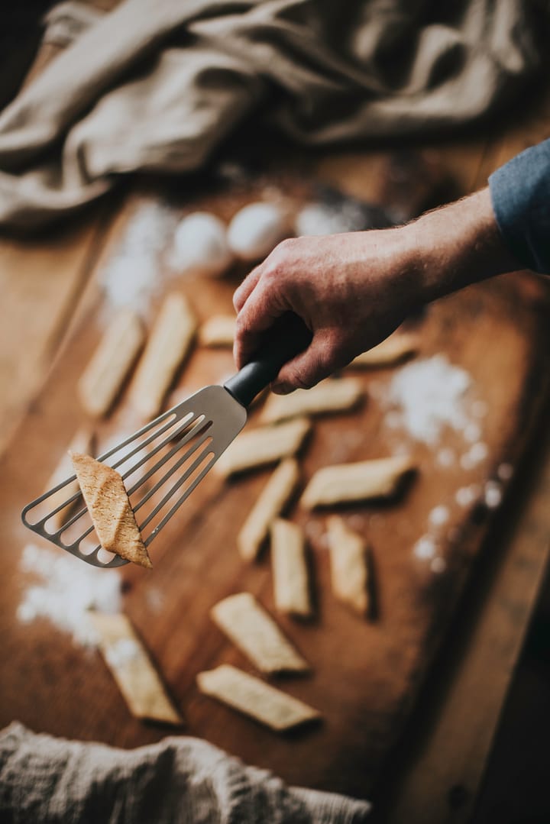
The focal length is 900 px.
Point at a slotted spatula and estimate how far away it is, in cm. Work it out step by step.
Position in the image: (167, 454)
Edge pixels: (59, 545), (308, 333)
Size in the image = sqrt((308 - 59)^2 + (545 - 333)^2) = 327 px
Physical size ≈ 19.7 cm
Distance = focal length * physical size / size in the image = 900 * 19.7 / 327 = 54.2 cm
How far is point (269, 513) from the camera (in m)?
0.70
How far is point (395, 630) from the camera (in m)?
0.67
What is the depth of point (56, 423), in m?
0.74
